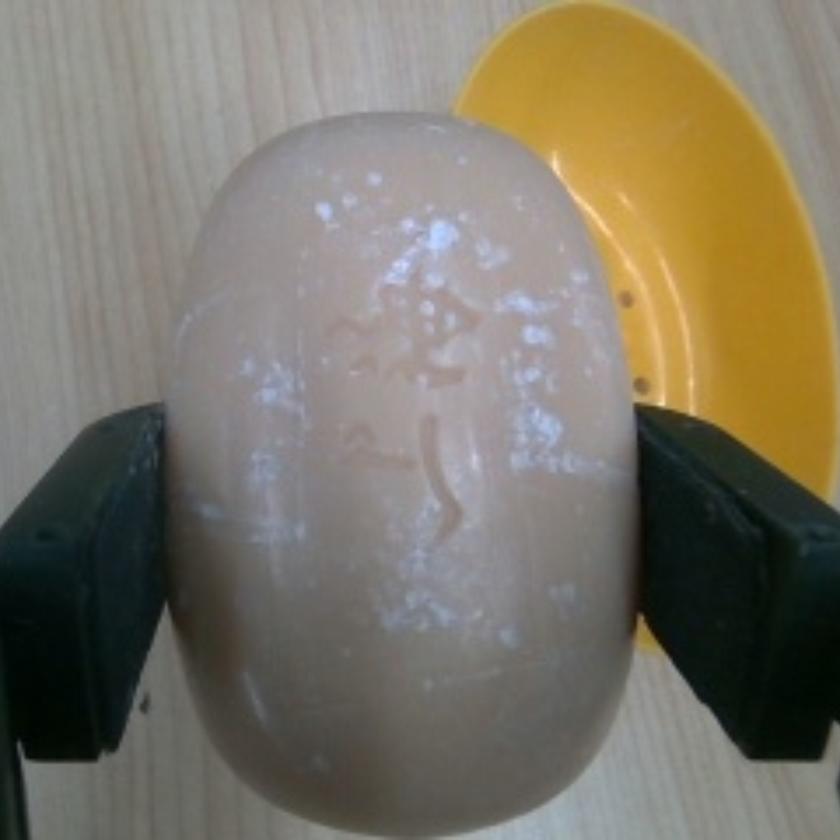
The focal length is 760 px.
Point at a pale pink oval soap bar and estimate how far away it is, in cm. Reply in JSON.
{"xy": [400, 414], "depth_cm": 7.7}
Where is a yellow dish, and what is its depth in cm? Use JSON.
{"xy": [589, 82], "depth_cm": 15.6}
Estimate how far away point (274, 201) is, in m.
0.09
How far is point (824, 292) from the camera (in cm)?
14.2
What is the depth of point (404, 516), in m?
0.07
